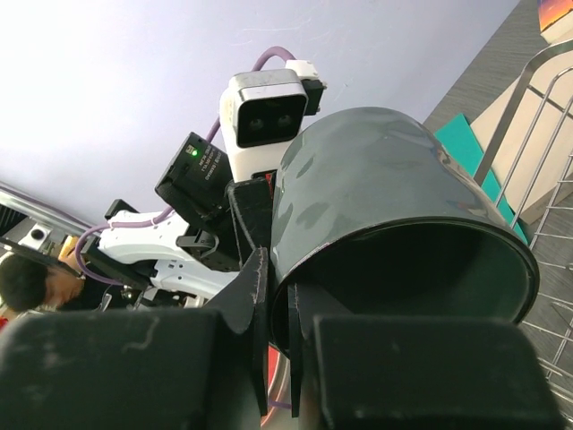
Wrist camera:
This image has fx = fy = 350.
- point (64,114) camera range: 0.630 metres
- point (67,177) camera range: 0.669 metres
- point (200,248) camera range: 0.354 metres
